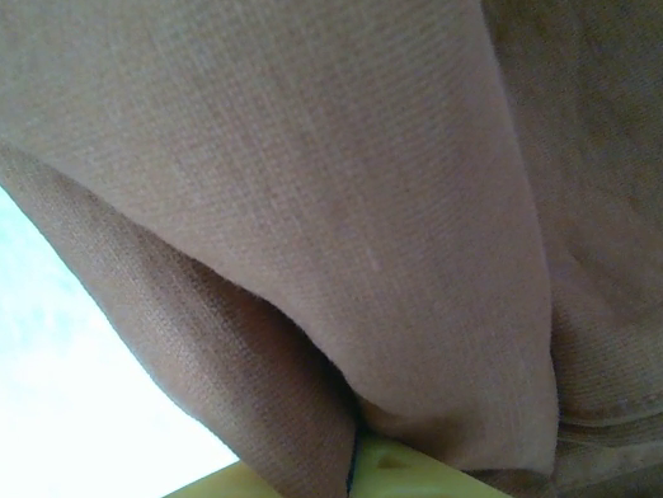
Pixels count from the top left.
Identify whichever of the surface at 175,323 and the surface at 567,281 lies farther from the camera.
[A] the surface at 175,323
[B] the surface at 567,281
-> B
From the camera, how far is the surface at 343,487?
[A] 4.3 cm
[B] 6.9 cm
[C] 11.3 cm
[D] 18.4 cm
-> B
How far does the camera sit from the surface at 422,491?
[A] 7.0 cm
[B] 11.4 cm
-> A
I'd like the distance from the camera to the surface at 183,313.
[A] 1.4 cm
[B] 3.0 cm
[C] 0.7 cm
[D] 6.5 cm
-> D
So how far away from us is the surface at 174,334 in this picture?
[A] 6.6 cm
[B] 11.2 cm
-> A
